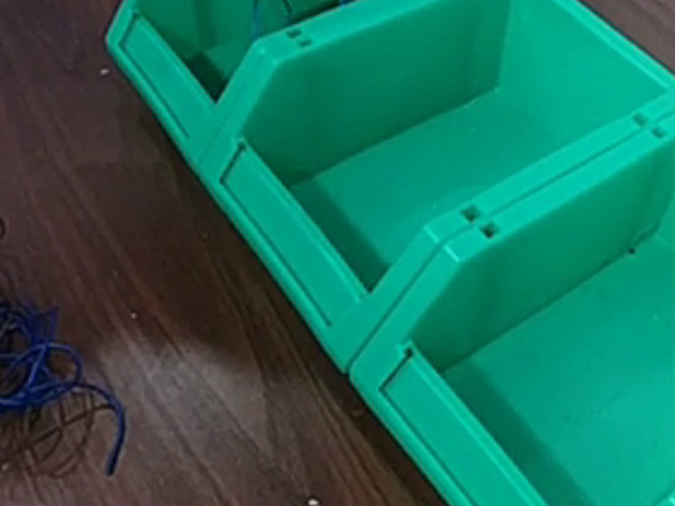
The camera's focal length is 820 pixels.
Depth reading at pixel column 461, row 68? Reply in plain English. The photo places pixel column 461, row 68 at a depth of 40.1 centimeters.
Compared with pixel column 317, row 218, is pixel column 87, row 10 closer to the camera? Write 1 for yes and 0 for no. 0
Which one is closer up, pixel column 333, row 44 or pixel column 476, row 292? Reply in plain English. In the depth comparison of pixel column 333, row 44 and pixel column 476, row 292, the closer one is pixel column 476, row 292.
